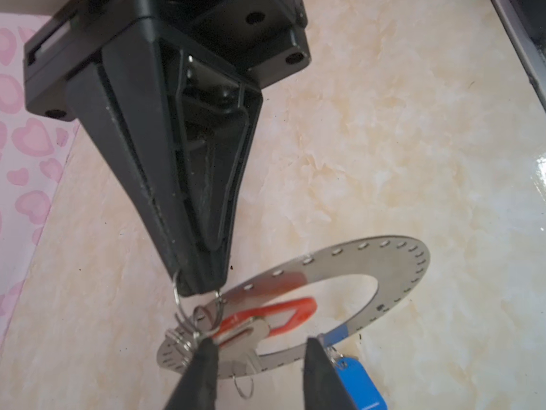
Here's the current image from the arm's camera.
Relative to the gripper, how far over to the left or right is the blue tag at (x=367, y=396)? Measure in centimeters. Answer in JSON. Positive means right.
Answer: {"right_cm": 8.1}
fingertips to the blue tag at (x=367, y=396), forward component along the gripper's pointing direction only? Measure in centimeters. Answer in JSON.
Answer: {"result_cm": 7.7}
